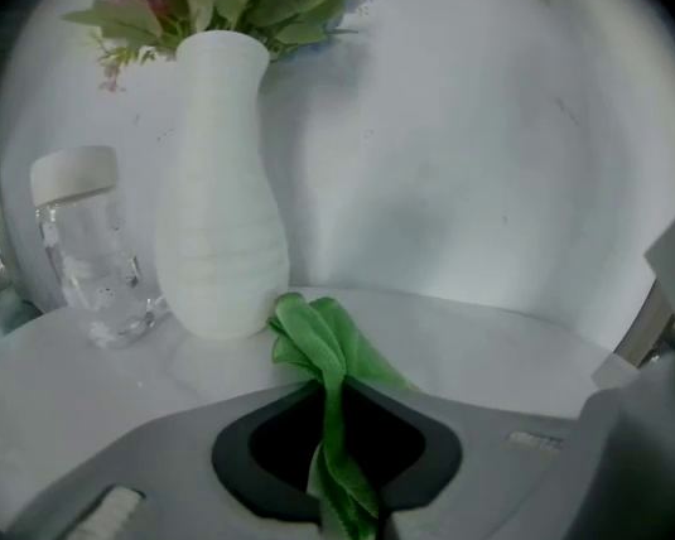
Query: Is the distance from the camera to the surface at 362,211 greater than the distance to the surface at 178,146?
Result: Yes.
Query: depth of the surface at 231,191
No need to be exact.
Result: Roughly 10 centimetres.
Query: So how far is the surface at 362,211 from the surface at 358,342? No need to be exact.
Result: Roughly 14 centimetres.
